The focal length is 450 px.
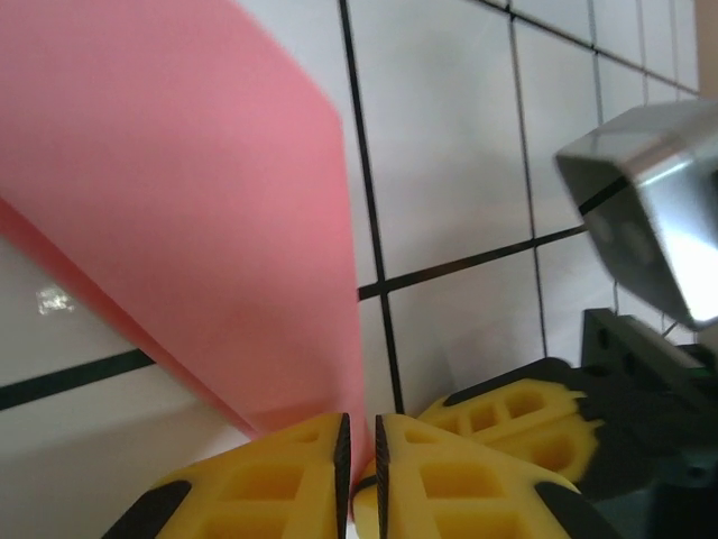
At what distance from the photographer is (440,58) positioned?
156 millimetres

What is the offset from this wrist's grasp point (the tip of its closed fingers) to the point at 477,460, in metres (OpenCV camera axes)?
(0.018, -0.004, -0.024)

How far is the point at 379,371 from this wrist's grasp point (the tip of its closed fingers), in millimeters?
39

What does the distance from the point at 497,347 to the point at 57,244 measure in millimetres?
153

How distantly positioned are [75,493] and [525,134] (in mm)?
200

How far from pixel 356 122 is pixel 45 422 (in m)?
0.102

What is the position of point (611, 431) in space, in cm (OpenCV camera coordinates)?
(5.7, 3.6, 9.9)

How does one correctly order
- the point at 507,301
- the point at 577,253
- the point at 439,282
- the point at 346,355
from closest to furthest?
the point at 346,355
the point at 439,282
the point at 507,301
the point at 577,253

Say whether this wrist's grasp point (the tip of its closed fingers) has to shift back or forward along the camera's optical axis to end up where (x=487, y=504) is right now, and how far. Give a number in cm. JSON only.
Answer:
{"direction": "back", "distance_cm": 3.6}

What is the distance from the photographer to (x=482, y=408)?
126 millimetres

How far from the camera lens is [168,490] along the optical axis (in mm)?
62

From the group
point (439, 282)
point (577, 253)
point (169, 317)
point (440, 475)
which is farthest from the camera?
point (577, 253)

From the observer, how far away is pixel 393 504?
6.1 cm

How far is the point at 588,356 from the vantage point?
14.9cm

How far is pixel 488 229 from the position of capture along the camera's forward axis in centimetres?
17.5

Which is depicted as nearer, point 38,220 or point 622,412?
point 38,220

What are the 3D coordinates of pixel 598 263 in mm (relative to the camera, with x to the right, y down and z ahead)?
(139, -5, 254)

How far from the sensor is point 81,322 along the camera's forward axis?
81 mm

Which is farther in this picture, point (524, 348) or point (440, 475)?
point (524, 348)

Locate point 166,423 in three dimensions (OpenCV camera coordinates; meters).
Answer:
(-0.039, 0.031, 0.091)

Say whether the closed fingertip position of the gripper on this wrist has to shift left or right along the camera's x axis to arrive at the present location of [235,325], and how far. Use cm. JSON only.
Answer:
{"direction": "left", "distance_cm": 2.9}

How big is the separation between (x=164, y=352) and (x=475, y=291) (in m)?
0.114

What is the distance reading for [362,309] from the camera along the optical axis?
5.05 inches

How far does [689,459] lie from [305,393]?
8.3 cm

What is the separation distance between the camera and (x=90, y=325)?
0.268 ft

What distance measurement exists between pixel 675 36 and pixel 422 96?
0.386m

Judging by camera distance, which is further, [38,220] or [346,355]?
[346,355]
